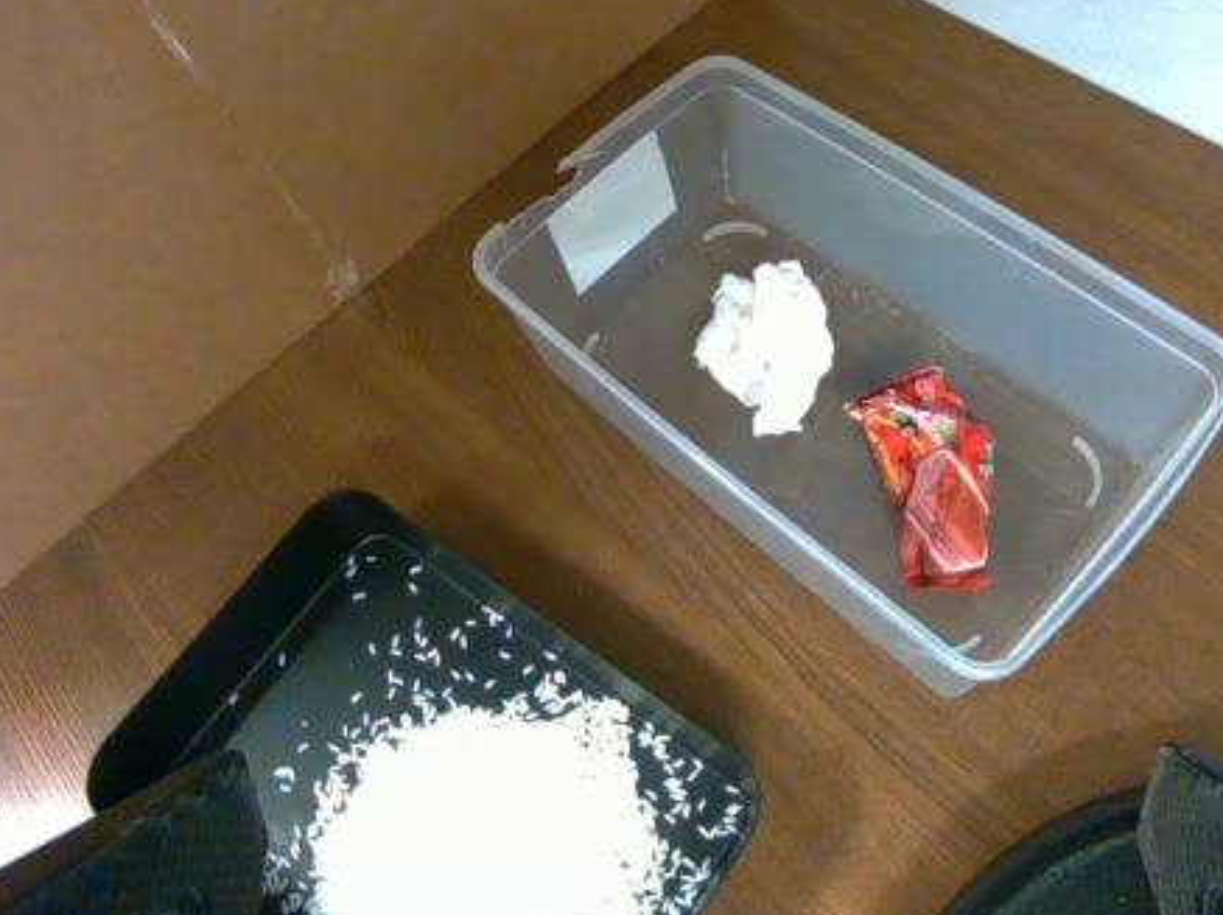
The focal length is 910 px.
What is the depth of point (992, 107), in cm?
57.8
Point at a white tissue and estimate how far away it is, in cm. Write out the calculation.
Location: (768, 342)
Edge pixels: (720, 386), (823, 303)
Apparent size = sqrt((823 - 720)**2 + (386 - 303)**2) = 132 px
Real size ~ 7.0 cm
Distance from the camera = focal length * real size / apparent size = 910 * 7.0 / 132 = 48.3 cm
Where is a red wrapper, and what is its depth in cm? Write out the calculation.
Location: (927, 440)
Edge pixels: (905, 376), (973, 590)
Apparent size = sqrt((973 - 905)**2 + (590 - 376)**2) = 225 px
Real size ~ 11.2 cm
Distance from the camera = focal length * real size / apparent size = 910 * 11.2 / 225 = 45.3 cm
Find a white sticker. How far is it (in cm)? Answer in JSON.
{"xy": [625, 202], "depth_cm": 50.7}
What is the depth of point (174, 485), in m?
0.518
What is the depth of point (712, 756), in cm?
40.2
